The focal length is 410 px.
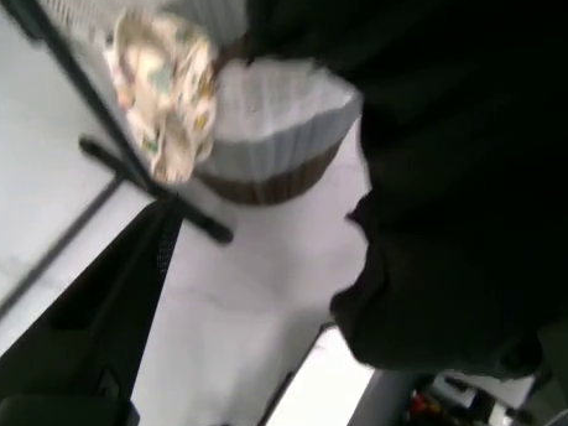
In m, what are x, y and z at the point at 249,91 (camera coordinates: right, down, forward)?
(-0.041, -0.148, 0.493)

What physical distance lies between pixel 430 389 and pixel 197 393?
41.3 centimetres

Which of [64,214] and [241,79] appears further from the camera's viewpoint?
[64,214]

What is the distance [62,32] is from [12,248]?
0.537m

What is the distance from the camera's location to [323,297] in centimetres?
81.6

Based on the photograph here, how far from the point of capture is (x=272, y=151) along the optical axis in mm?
646

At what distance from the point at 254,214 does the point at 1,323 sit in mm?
522

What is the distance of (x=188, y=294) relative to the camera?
0.813m

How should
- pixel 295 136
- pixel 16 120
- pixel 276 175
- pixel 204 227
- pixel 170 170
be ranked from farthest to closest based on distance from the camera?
pixel 16 120
pixel 204 227
pixel 276 175
pixel 295 136
pixel 170 170

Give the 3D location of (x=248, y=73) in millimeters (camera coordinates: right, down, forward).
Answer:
(-40, -161, 469)

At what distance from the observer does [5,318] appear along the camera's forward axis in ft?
2.568

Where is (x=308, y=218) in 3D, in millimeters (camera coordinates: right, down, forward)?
(56, 13, 883)

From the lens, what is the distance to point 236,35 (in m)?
0.821

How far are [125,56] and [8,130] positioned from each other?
684 mm

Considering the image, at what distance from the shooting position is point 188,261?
83.7 centimetres

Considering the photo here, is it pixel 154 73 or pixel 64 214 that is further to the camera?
pixel 64 214

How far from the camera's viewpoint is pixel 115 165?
89.2cm

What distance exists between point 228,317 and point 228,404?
157mm

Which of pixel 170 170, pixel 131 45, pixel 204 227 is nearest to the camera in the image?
pixel 131 45

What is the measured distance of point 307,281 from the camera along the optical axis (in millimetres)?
830

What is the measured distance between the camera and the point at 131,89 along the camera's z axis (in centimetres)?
46.7

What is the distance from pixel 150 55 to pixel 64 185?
57.8cm

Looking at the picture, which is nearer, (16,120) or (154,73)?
(154,73)
